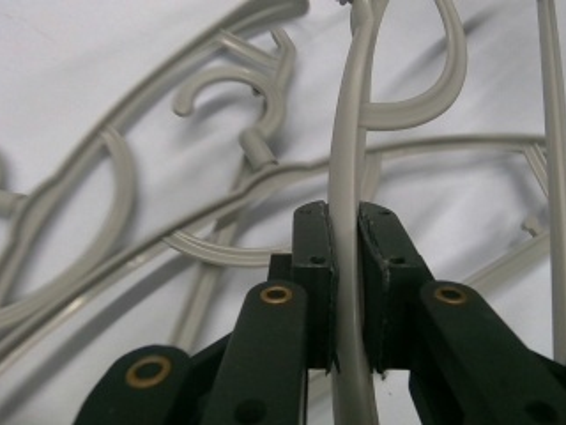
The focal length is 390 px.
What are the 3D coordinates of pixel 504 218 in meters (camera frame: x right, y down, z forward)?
(0.133, 0.004, 0.223)

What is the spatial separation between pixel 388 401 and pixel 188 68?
232 mm

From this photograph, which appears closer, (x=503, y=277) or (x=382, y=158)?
(x=503, y=277)

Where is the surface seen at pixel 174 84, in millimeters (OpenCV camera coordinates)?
(-71, -84, 255)

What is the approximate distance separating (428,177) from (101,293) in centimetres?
19.4

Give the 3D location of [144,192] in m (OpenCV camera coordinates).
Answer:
(-0.077, -0.011, 0.219)

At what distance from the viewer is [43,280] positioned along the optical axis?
0.193 m

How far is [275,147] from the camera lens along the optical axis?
238 millimetres

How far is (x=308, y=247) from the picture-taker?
86 millimetres

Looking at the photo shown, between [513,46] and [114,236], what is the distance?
32.3 cm

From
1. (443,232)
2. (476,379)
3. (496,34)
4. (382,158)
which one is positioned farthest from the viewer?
(496,34)

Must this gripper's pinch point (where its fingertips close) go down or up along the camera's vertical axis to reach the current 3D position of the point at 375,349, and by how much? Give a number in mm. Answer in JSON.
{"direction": "down", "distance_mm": 21}

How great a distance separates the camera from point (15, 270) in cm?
19.0

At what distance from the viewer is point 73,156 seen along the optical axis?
0.707ft

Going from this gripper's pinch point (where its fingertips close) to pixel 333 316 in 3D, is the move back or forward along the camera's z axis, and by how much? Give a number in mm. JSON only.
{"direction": "back", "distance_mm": 33}

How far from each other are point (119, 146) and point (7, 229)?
0.070 m

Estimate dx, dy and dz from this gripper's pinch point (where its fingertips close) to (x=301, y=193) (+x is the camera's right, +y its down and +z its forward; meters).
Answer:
(-0.005, -0.018, 0.111)

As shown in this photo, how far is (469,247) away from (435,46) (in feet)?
0.558

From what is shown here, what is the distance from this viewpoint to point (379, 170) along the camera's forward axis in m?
0.230

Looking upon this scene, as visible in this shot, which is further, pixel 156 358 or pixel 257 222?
pixel 257 222

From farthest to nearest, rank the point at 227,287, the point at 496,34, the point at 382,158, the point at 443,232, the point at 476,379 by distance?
the point at 496,34
the point at 382,158
the point at 443,232
the point at 227,287
the point at 476,379

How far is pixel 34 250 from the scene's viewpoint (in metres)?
0.199

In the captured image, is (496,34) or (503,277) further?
(496,34)

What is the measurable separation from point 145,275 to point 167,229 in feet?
0.082

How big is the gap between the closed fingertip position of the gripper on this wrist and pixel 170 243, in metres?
0.107

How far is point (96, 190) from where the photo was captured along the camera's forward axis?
21.7cm

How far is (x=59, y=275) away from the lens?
0.194 metres
